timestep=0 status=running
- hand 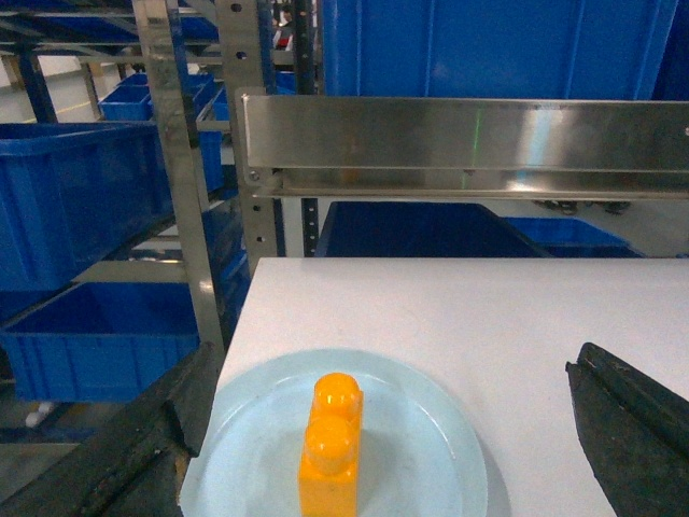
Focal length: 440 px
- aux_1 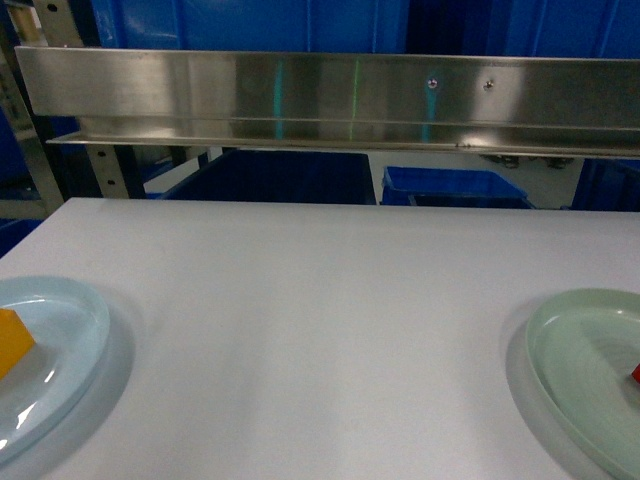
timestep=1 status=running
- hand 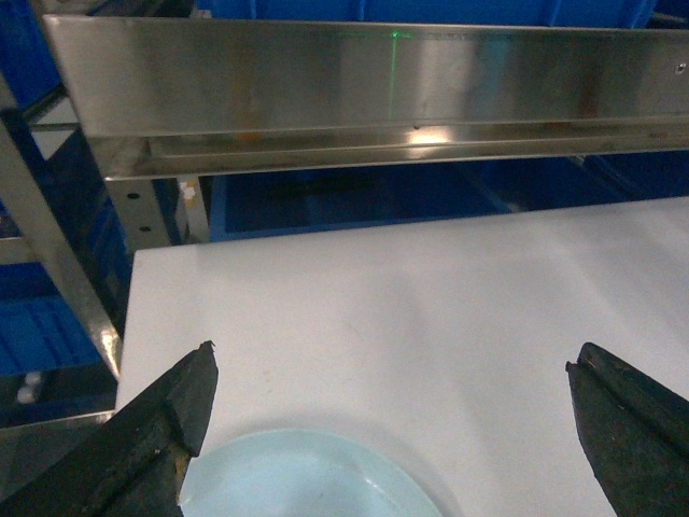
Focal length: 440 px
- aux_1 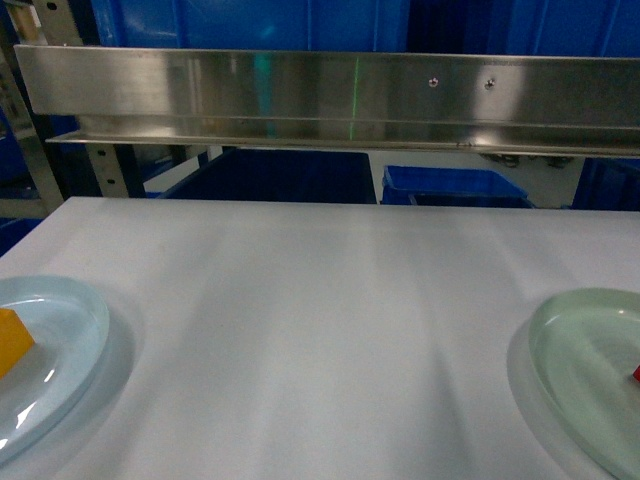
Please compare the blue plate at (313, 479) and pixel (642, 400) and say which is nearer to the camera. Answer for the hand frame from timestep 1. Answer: That would be pixel (642, 400).
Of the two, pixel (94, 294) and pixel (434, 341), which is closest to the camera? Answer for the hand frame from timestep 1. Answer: Pixel (434, 341) is closer to the camera.
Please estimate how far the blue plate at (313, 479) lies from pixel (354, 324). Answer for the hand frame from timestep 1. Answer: About 117 mm.
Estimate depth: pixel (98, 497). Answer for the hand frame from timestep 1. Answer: I'd say 62 mm.
